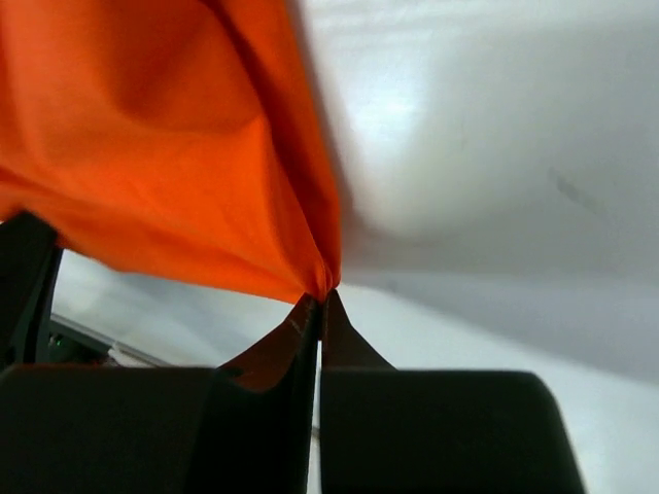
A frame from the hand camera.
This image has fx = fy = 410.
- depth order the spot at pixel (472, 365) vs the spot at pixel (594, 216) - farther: spot at pixel (472, 365)
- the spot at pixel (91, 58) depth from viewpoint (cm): 11.2
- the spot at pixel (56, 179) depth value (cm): 16.2
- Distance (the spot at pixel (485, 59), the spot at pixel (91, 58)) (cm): 10.5
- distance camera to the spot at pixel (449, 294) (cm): 14.0
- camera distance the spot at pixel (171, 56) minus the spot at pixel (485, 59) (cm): 2.7
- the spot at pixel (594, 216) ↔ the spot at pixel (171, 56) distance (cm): 11.8
